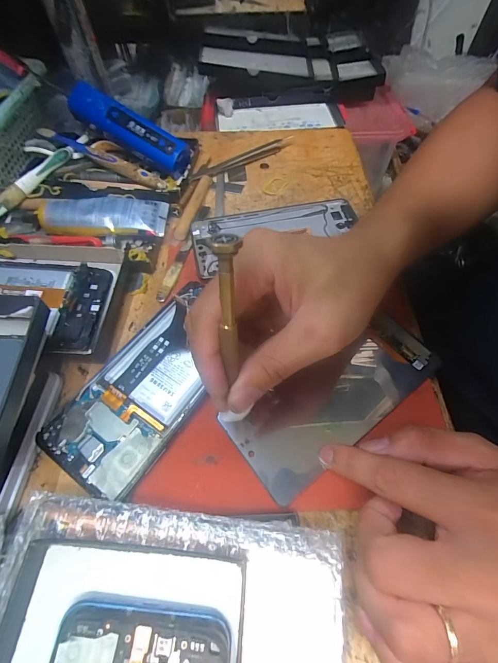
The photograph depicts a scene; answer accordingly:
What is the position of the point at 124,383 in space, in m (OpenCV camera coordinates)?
(-0.088, 0.037, 0.226)

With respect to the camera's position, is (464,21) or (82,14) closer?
(82,14)

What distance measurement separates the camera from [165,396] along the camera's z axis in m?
0.221

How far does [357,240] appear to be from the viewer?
0.612 ft

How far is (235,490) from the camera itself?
199 millimetres

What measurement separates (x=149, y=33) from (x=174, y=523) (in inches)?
34.60

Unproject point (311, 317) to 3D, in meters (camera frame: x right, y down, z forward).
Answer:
(0.033, -0.007, 0.168)

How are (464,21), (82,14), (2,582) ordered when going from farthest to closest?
(464,21)
(82,14)
(2,582)

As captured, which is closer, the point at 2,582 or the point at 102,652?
the point at 102,652

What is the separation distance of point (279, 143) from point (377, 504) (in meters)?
0.395

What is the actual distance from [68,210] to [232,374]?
0.241 m

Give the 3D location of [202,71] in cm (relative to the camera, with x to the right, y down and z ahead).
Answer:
(-6.8, -38.4, 47.3)

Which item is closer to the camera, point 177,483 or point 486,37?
point 177,483

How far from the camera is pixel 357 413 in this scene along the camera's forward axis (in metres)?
0.225

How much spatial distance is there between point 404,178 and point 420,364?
5.75 inches

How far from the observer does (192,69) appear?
0.677 meters

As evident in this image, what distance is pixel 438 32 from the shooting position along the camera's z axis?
0.894 metres

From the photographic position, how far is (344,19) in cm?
49.3

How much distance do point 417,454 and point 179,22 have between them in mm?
885

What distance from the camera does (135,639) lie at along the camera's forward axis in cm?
13.6

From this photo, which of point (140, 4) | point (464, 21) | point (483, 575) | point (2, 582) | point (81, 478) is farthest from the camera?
point (464, 21)

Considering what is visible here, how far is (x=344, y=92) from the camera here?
0.487m

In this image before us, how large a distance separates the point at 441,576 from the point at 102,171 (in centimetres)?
42.6
